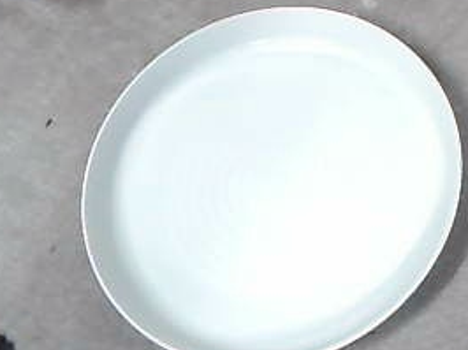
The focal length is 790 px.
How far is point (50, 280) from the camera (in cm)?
40.5
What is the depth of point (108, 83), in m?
0.45
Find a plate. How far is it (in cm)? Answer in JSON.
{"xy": [273, 187], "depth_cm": 38.6}
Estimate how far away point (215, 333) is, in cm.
36.2
